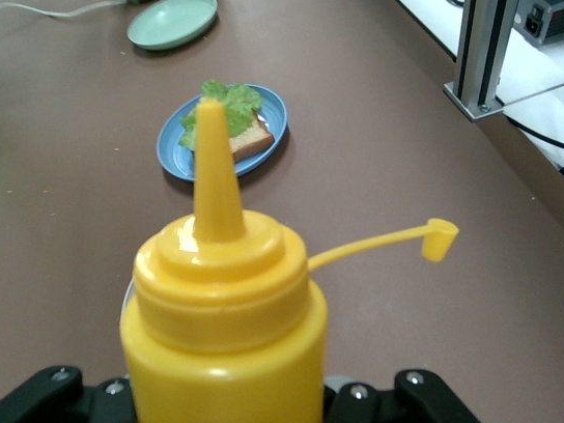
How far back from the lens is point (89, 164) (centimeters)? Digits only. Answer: 64.9
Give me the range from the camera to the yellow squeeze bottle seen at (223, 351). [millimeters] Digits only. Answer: 80
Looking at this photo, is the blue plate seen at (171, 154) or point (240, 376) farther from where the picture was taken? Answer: blue plate seen at (171, 154)
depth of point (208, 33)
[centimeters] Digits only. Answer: 82.0
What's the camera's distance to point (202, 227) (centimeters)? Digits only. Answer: 8.4
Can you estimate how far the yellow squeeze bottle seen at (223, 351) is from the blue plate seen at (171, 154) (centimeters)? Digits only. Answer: 54.0
